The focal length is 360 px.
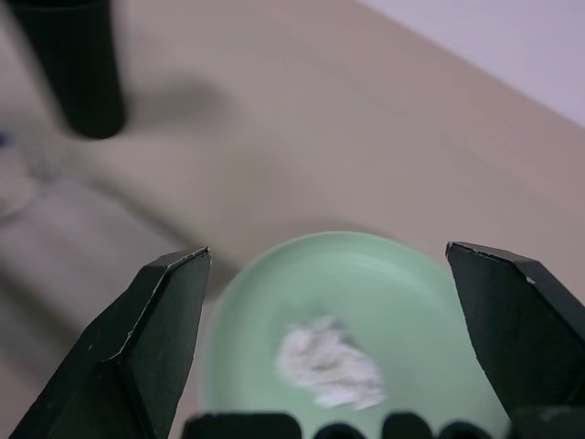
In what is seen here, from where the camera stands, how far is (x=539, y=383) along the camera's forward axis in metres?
0.068

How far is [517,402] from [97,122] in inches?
12.51

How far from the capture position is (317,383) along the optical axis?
221mm

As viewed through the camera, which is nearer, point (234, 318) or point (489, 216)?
point (234, 318)

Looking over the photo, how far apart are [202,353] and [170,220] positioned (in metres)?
0.105

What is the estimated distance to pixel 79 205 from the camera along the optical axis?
10.38 inches

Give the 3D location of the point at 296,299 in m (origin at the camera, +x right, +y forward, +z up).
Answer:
(0.007, 0.254, -0.056)

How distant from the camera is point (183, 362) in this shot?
0.269 ft

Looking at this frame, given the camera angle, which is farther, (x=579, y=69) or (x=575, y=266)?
(x=579, y=69)

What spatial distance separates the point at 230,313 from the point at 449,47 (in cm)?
47.6

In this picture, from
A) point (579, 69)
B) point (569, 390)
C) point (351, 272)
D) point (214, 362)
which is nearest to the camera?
point (569, 390)

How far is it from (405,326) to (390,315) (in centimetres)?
1.3

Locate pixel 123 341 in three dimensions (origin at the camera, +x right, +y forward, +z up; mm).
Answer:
(-27, 60, -20)

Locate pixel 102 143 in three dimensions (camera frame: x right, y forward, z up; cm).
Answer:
(-15.5, 30.1, 6.5)

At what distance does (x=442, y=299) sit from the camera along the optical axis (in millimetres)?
260

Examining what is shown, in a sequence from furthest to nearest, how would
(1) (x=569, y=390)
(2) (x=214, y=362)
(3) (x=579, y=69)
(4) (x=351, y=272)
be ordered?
(3) (x=579, y=69) > (4) (x=351, y=272) > (2) (x=214, y=362) > (1) (x=569, y=390)

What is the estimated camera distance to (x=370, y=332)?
0.252 m

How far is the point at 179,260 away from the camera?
83 mm

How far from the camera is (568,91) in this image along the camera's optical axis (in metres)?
0.428

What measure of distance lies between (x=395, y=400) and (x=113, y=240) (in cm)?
21.7

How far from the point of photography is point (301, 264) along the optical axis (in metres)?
0.265

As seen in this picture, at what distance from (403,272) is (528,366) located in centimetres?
20.4
